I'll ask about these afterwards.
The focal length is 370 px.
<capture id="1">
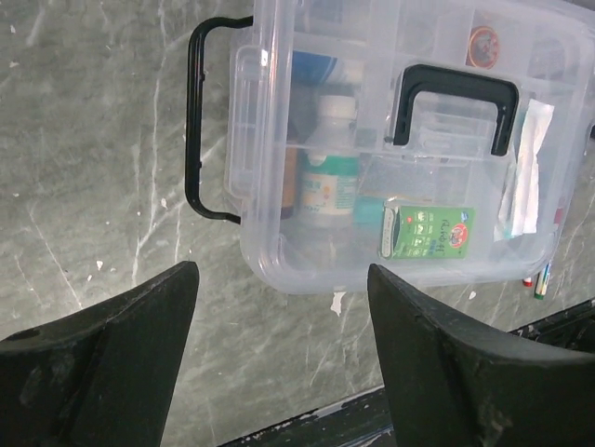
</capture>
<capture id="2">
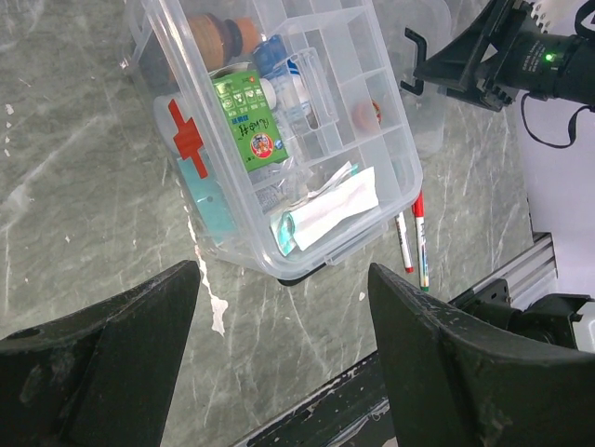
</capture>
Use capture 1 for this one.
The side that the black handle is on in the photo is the left.
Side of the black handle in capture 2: right.
